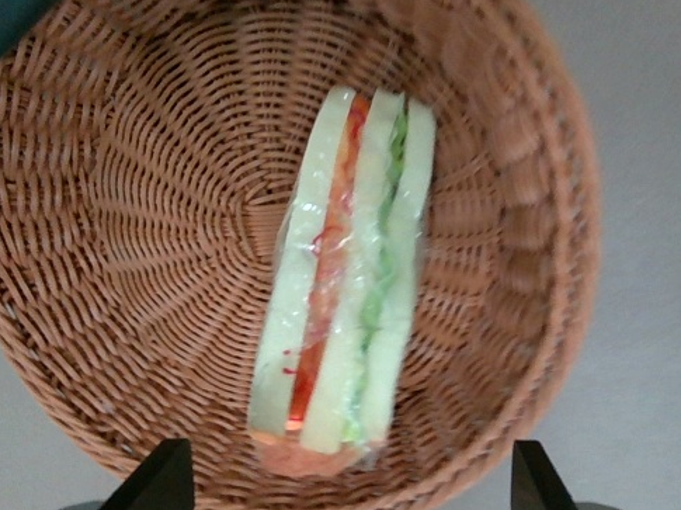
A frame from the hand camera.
Input: Is the basket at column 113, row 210 left or right of the gripper, and by how much?
Output: 0.139 m to the left to line up with the basket.
Input: How far to go forward till I'm level with the basket?
Output: I'd say 0.139 m.
Input: To point my fingers straight at the basket, up or down in my image?
Output: Go up.
